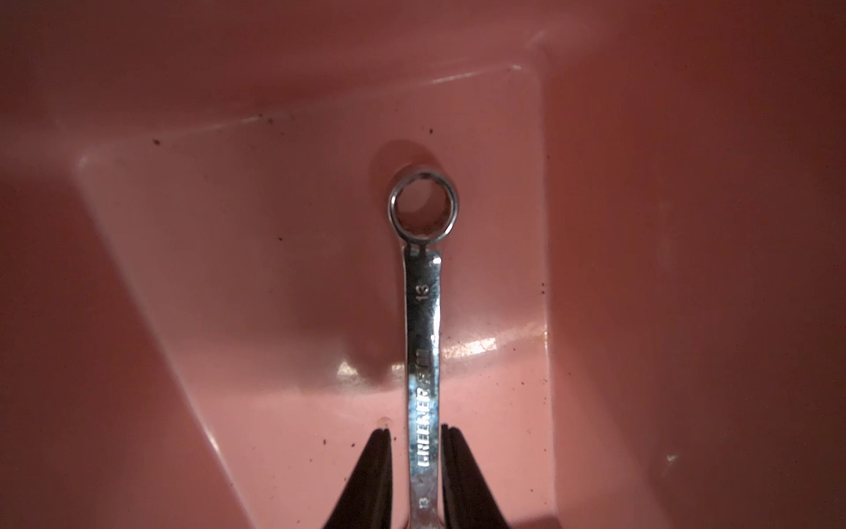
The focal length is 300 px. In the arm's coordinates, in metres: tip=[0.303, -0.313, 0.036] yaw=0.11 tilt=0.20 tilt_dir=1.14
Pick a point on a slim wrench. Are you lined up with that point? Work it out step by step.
Slim wrench: at (421, 258)
Where the gripper would land: (416, 417)
Offset right in the image ≈ 0.002 m
Offset up in the image ≈ 0.053 m
Image right, in the arm's axes = (cos(yaw), sin(yaw)) = (cos(0.11), sin(0.11)) = (0.994, 0.110)
Image up, in the arm's axes = (-sin(yaw), cos(yaw)) = (-0.110, 0.994)
Move = offset right × image right + offset up × image up = 0.002 × (0.994, 0.110) + 0.053 × (-0.110, 0.994) = (-0.004, 0.053) m
New position = tip + move = (0.303, -0.313) + (-0.004, 0.053) = (0.299, -0.260) m
Distance to move = √((-0.004)² + 0.053²) = 0.053 m
Lined up (within 0.02 m)? 0.053 ≥ 0.02, so no
